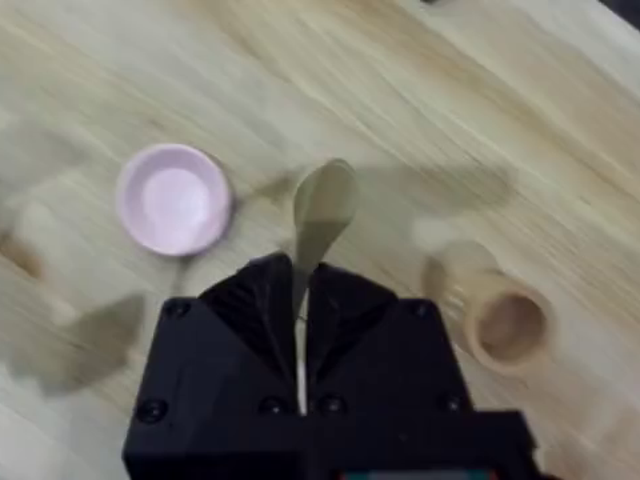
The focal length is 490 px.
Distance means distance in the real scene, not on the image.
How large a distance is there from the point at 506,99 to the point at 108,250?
312mm

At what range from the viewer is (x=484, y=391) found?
372 mm

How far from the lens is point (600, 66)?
36.4 centimetres

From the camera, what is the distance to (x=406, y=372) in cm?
14.4

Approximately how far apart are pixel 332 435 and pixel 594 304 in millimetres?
330

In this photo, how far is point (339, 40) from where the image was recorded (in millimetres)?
353

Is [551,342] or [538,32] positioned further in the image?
[538,32]

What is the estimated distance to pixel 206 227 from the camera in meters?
0.346

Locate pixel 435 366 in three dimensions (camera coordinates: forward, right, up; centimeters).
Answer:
(14.8, 3.4, -3.8)

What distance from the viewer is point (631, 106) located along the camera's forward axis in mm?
367

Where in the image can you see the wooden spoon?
(322, 206)

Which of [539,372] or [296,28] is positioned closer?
[296,28]

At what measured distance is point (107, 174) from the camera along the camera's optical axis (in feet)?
1.148

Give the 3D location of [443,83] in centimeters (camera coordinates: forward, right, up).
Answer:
(35.9, 9.0, 11.5)

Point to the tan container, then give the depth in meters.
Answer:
(508, 324), 0.330 meters

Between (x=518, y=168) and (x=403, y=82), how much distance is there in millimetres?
106

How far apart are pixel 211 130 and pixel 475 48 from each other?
0.201 metres

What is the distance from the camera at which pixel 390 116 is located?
1.175 ft

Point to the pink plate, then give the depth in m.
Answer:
[175, 199], 0.349 m

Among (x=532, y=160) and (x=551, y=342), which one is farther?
(x=532, y=160)
